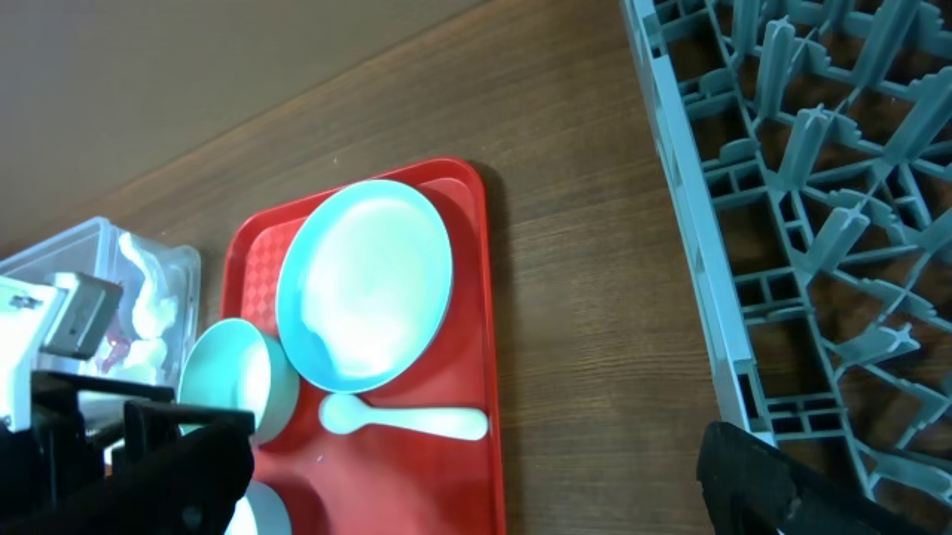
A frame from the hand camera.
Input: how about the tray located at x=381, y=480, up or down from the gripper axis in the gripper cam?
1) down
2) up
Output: 1
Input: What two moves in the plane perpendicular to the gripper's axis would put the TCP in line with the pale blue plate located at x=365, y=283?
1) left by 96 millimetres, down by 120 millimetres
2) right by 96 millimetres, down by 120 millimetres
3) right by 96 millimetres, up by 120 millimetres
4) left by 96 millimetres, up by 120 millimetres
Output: 1
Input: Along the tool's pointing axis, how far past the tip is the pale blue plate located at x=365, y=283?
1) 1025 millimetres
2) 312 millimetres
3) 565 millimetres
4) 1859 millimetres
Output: 2
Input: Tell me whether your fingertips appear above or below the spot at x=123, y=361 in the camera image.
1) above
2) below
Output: 2
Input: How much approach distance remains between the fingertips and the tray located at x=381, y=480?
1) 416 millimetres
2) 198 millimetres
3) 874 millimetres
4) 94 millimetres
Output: 2
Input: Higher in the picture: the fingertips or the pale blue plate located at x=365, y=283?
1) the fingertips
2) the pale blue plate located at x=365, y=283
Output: 2
